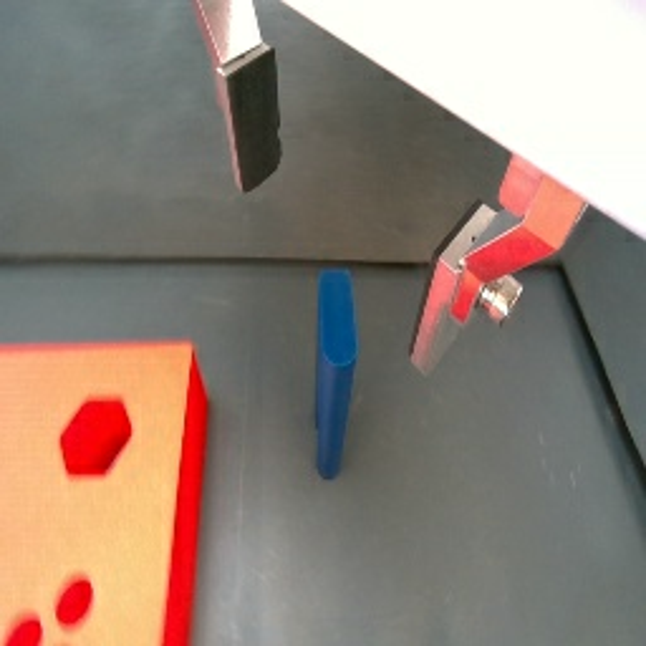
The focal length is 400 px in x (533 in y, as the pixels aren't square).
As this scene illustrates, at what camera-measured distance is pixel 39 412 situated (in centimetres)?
20.1

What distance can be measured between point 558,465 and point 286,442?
6.87 inches

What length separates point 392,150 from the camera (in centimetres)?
29.8

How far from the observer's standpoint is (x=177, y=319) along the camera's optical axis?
0.29 meters

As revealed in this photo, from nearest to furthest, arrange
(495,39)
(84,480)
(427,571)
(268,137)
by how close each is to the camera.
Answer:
(495,39) < (268,137) < (84,480) < (427,571)

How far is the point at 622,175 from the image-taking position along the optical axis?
0.06 meters

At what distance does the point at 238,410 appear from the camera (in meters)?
0.26

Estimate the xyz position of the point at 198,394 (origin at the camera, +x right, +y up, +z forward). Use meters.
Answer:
(-0.070, -0.032, 0.234)

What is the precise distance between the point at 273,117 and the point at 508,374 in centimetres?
22.2

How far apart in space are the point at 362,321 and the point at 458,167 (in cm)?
11.6

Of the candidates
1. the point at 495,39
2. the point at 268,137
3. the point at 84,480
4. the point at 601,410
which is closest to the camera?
the point at 495,39

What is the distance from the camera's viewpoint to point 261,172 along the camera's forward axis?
148 millimetres

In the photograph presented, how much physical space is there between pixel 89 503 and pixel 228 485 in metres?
0.08

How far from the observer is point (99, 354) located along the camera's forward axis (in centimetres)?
21.7

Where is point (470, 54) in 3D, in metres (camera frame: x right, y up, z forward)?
(0.027, 0.035, 0.068)

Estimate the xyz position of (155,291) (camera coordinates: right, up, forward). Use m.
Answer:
(-0.123, 0.018, 0.302)

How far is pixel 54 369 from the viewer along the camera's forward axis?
21.3 centimetres

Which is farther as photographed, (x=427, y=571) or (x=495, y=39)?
(x=427, y=571)

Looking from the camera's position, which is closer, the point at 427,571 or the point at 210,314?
the point at 427,571

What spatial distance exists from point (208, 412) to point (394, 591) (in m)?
0.14

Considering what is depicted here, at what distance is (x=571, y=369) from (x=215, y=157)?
287 mm

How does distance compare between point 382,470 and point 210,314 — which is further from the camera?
point 210,314

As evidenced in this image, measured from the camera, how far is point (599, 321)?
11.18 inches
